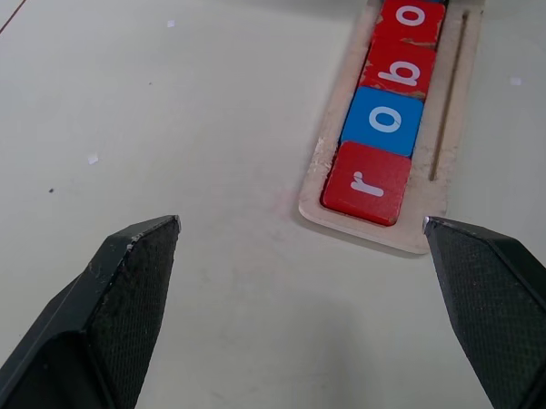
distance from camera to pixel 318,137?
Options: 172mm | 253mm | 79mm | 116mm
172mm
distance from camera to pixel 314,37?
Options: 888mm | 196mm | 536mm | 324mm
196mm
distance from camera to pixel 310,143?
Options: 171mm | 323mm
171mm
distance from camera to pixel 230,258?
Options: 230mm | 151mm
151mm
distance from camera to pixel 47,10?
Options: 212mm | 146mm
212mm
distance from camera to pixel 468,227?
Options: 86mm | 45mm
86mm
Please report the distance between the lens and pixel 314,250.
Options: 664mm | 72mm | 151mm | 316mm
151mm
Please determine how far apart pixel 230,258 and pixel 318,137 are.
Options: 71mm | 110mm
71mm
